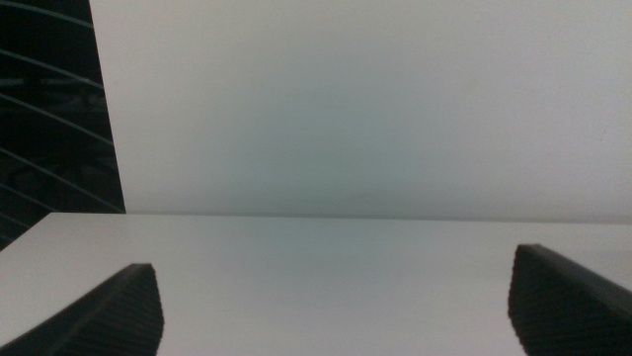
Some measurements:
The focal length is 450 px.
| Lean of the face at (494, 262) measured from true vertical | 90° |
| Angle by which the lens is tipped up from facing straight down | 68° |
